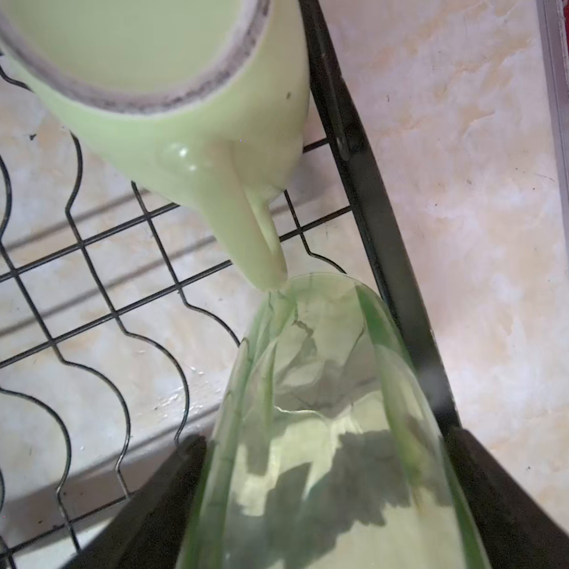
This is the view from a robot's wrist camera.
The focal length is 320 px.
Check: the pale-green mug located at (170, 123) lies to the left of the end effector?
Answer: Yes
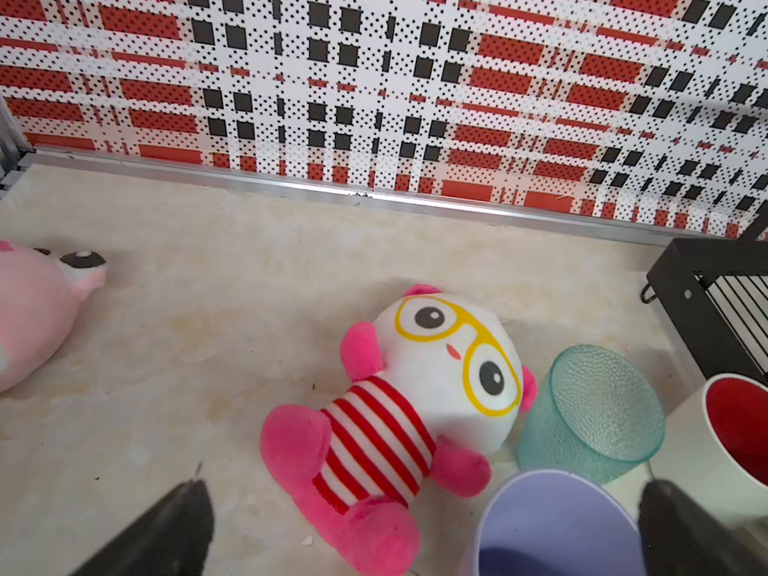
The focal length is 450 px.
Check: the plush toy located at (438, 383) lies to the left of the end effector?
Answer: No
